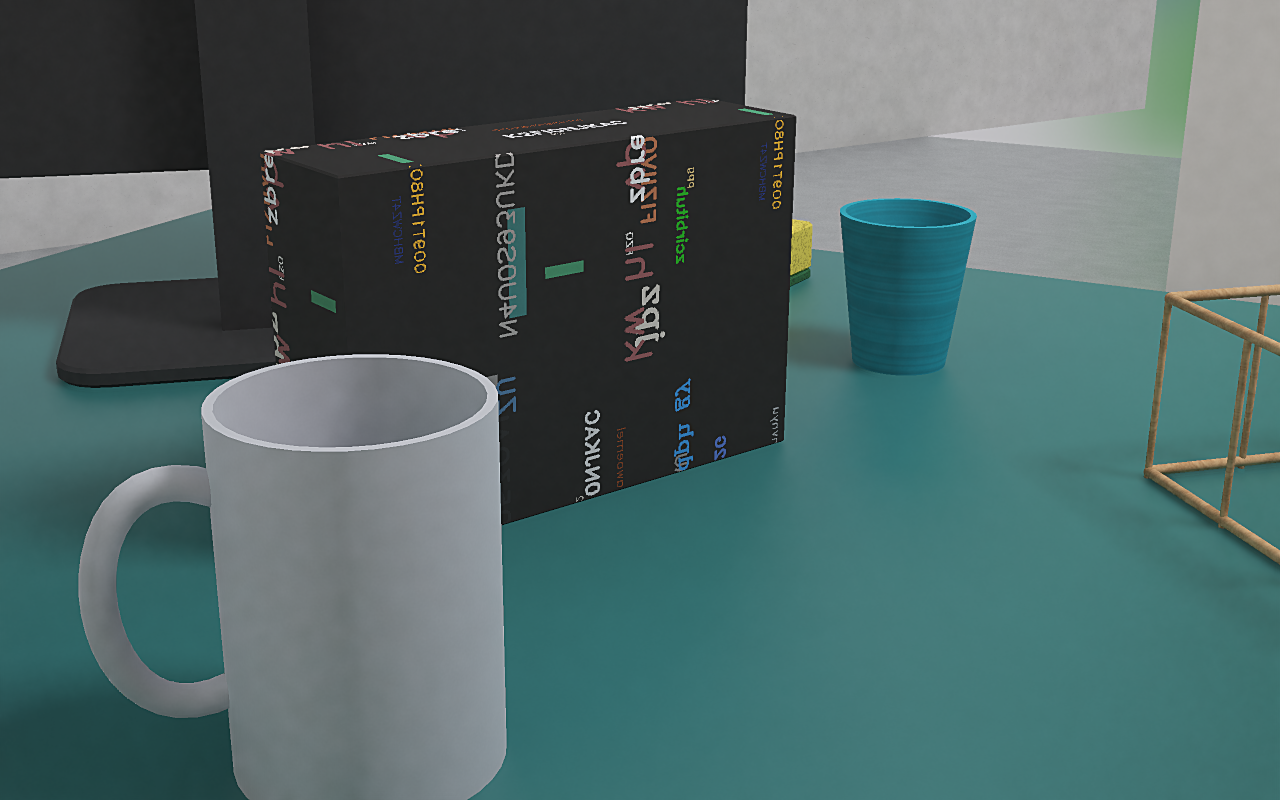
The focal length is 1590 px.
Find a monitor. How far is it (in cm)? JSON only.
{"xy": [298, 93], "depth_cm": 82.3}
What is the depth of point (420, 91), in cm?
86.5
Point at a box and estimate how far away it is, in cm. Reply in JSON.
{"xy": [558, 279], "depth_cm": 62.2}
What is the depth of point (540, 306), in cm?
62.0
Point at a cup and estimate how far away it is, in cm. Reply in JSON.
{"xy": [904, 280], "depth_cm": 79.7}
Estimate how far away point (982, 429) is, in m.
0.746
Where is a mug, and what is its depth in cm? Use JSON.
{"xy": [337, 579], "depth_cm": 41.6}
